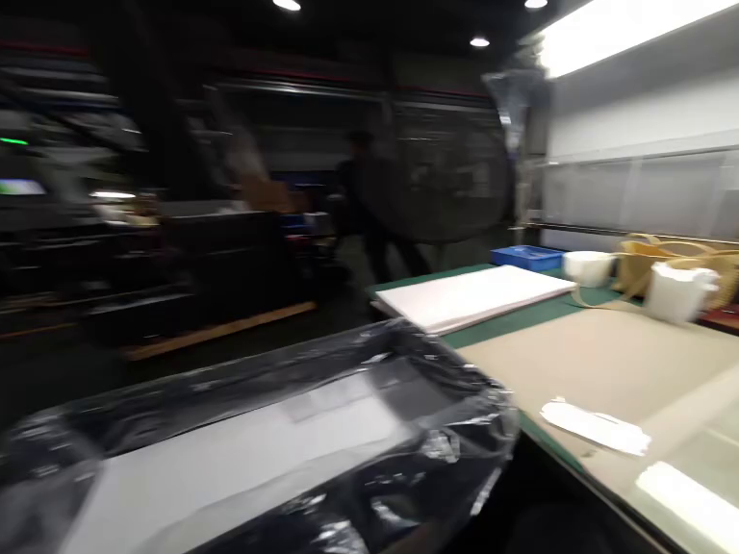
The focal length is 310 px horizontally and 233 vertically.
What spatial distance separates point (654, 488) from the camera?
685 mm

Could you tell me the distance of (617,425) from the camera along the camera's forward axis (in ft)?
0.927

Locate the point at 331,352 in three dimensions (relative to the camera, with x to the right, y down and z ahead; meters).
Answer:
(-0.070, 0.191, 0.618)

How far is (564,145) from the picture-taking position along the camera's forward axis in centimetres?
89.9

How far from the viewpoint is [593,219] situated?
0.822 meters

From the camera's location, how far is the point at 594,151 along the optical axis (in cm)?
79.6

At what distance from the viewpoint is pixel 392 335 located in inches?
24.76

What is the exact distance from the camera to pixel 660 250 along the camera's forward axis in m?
0.620

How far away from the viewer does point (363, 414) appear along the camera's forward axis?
546 mm

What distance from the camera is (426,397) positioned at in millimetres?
551

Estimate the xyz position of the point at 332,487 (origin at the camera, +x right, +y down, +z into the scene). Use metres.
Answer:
(-0.034, 0.252, 0.280)

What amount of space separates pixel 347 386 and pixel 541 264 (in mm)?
796

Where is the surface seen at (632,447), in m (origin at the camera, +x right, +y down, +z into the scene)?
(0.290, 0.259, 0.257)
